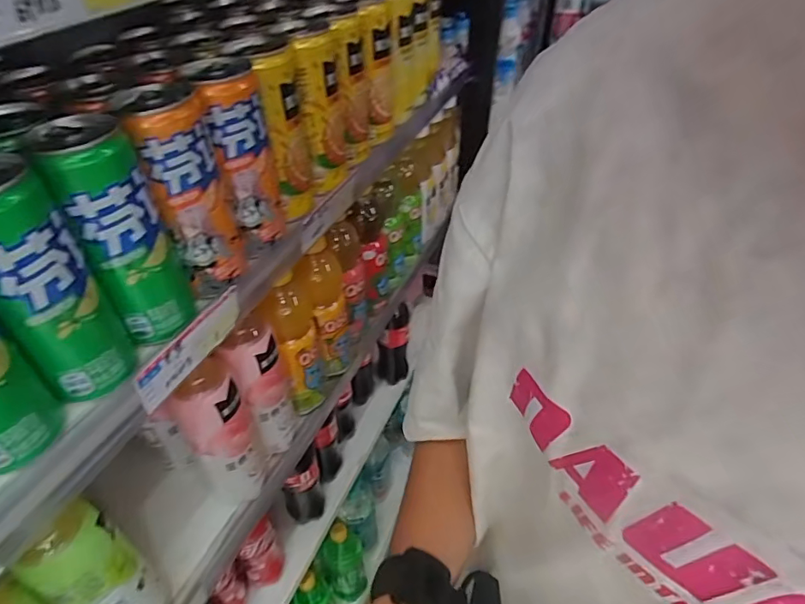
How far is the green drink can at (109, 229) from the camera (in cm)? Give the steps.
Opposite edges: (61, 116), (181, 331)
Real size ≈ 16.1 cm
Size in the image = √((181 - 61)² + (331 - 116)²) = 246 px
Focal length ≈ 500 px
Distance = focal length · real size / size in the image = 500 · 16.1 / 246 = 32.7 cm
